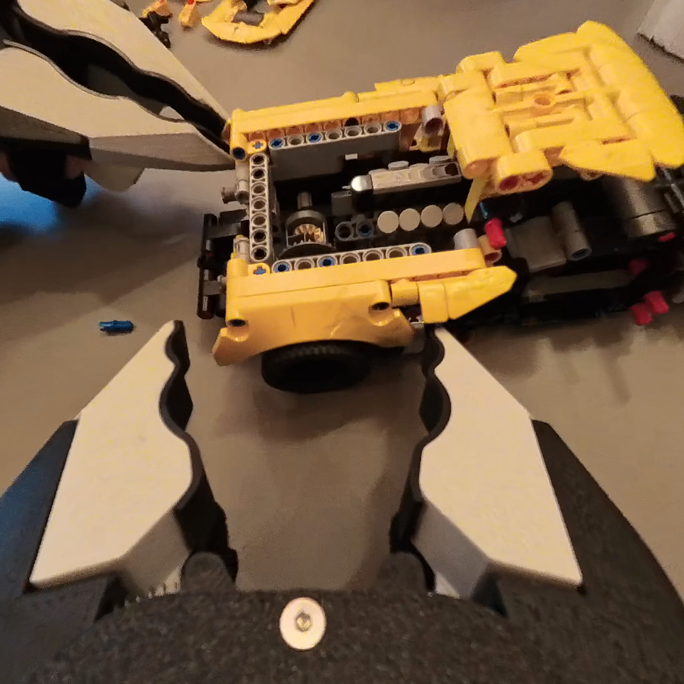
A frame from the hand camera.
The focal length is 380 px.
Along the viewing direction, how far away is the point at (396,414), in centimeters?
15.9 cm
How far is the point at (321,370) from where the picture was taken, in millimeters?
147 mm
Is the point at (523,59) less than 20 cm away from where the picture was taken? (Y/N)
Y
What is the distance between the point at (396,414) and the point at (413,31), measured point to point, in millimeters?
262 mm
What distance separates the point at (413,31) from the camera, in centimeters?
26.9 cm
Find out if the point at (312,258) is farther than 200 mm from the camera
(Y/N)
N
